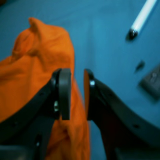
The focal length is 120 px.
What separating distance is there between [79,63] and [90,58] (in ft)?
0.08

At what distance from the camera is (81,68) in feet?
0.81

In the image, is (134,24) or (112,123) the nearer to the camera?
(112,123)

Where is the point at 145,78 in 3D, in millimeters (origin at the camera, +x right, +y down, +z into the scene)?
(102, -2, 193)

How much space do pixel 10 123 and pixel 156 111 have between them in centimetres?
20.1

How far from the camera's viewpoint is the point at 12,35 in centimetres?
34.7

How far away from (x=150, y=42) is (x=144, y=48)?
0.61 inches

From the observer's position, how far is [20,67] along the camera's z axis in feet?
0.94

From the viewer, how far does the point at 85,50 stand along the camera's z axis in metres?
0.25

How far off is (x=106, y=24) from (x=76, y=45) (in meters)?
0.07

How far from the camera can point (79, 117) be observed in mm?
212

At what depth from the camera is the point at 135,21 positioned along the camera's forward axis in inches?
8.66

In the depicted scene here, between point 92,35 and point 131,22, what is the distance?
7.7cm

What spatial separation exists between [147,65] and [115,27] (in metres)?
0.10

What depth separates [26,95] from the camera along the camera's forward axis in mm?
264

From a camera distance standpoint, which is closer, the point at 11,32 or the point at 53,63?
the point at 53,63

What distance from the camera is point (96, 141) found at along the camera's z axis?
0.20 meters

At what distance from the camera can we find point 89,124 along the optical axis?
8.39 inches

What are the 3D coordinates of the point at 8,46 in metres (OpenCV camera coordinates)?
(-0.207, -0.097, 0.343)

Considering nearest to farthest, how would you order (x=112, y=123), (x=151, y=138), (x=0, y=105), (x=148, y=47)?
(x=151, y=138), (x=112, y=123), (x=148, y=47), (x=0, y=105)

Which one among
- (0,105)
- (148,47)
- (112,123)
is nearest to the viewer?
(112,123)

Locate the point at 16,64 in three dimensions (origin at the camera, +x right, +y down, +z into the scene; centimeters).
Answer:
(-15.1, -3.7, 28.7)
